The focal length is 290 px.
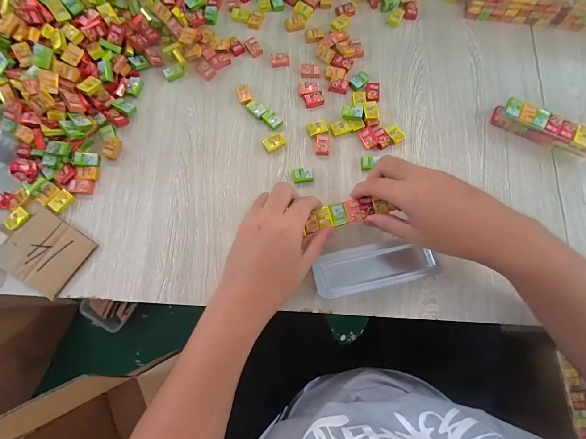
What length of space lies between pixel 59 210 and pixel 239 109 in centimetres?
25.9

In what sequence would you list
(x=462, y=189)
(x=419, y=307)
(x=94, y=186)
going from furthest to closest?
1. (x=94, y=186)
2. (x=419, y=307)
3. (x=462, y=189)

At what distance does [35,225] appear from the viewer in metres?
0.35

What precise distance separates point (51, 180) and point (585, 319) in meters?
0.59

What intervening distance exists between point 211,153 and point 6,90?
26.1 centimetres

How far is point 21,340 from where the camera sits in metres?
0.79

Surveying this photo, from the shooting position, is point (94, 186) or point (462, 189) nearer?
point (462, 189)

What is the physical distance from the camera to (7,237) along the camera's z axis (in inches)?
13.73

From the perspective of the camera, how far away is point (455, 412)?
28.2 cm

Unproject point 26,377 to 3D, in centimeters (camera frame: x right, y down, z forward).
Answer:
(-77.6, 46.0, 84.0)

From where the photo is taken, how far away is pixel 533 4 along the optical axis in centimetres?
41.5

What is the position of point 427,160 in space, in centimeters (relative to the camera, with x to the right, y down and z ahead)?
(17.7, -7.8, 37.8)

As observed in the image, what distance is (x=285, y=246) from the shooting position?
268 millimetres

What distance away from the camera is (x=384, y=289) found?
33.8 cm

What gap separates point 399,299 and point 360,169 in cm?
16.5

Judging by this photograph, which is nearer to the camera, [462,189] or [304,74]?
[462,189]

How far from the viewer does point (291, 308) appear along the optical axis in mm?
332

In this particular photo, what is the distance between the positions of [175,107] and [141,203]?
0.14 meters

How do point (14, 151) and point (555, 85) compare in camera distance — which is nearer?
point (14, 151)

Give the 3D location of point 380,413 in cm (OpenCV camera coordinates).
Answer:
(9.2, 20.3, 30.2)

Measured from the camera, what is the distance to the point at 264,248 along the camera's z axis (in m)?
0.27

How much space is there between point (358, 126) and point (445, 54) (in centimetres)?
18.5

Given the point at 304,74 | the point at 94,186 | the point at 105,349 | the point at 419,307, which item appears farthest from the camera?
the point at 105,349
